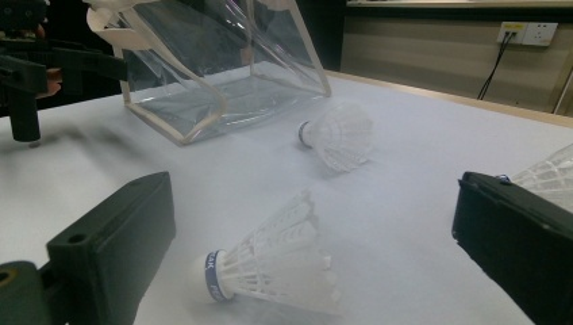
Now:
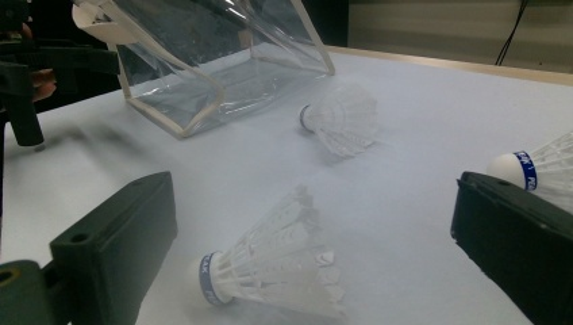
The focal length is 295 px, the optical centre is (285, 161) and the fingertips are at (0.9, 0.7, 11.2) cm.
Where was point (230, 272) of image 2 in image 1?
[236, 268]
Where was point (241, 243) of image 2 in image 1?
[245, 242]
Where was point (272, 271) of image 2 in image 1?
[278, 266]
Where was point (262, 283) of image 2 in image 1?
[266, 279]
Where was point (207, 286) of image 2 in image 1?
[212, 281]
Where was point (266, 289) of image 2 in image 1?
[270, 285]
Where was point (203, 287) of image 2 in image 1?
[208, 282]
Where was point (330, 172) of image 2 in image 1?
[327, 185]
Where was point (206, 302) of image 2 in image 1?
[209, 298]
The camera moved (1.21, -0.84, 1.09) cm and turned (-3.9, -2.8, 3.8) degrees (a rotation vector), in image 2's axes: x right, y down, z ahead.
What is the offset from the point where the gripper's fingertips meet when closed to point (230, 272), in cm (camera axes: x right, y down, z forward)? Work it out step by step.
Match in image 1: (236, 268)
Lens distortion: small
Without the rotation = (236, 268) rotated by (3.9, 2.8, -3.8) degrees = (258, 248)
Disparity in x = 258 - 230 = 28 px
Pixels from centre = 258 - 285 = -27 px
Depth = (focal length * move right - pixels from centre * move ahead) / disparity = (295 * 1.21 - (-27) * 1.09) / 28 = (356.95 - (-29.43)) / 28 = 386.38 / 28 = 13.8 cm
Right of the camera = (x - centre x) * depth / focal length = (230 - 285) * 13.8 / 295 = -2.6 cm
Down from the camera = (y - centre y) * depth / focal length = (272 - 161) * 13.8 / 295 = 5.2 cm
Offset = (right, down, depth) - fingertips = (-2.6, 5.2, 13.8) - (0.9, 0.7, 11.2) = (-3.5, 4.5, 2.6) cm
Is that point where the fingertips would close? no
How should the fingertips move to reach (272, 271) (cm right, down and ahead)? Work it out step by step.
Match in image 1: (278, 266)
Lens distortion: small
Without the rotation = (278, 266) rotated by (3.9, 2.8, -3.8) degrees = (299, 244)
Disparity in x = 299 - 272 = 27 px
Pixels from centre = 299 - 285 = 14 px
Depth = (focal length * move right - pixels from centre * move ahead) / disparity = (295 * 1.21 - 14 * 1.09) / 27 = (356.95 - 15.26) / 27 = 341.69 / 27 = 12.7 cm
Right of the camera = (x - centre x) * depth / focal length = (272 - 285) * 12.7 / 295 = -0.6 cm
Down from the camera = (y - centre y) * depth / focal length = (271 - 161) * 12.7 / 295 = 4.7 cm
Offset = (right, down, depth) - fingertips = (-0.6, 4.7, 12.7) - (0.9, 0.7, 11.2) = (-1.5, 4.0, 1.5) cm
Is that point where the fingertips would close? no
